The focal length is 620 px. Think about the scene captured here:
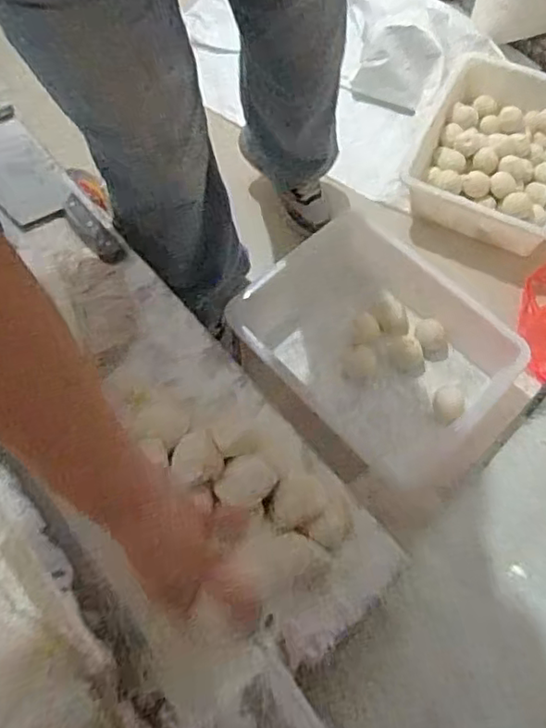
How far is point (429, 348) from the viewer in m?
1.084

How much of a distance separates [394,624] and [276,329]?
0.562 meters

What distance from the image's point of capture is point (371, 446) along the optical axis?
98.5cm

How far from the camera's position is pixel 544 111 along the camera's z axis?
3.923 ft

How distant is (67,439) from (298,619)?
30.7cm

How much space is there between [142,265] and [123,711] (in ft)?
1.509

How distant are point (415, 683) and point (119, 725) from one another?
26.2 centimetres

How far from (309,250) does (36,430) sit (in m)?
0.796

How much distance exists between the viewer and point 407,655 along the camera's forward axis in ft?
2.114

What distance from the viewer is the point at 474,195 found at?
1.150 meters

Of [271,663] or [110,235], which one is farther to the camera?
[110,235]

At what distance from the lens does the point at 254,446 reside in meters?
0.666

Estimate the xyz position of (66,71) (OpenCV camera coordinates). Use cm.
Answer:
(-19.9, -29.2, 59.8)

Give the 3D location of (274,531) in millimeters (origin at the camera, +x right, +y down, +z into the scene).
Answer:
(8, 149, 621)

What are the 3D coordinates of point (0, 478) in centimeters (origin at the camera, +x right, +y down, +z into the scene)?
(-24.1, 9.4, 63.2)

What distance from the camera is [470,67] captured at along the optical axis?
123.8 cm

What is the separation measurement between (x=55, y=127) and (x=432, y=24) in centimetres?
83.1

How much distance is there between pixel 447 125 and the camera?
119.7 centimetres

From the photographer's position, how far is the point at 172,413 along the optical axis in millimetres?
700
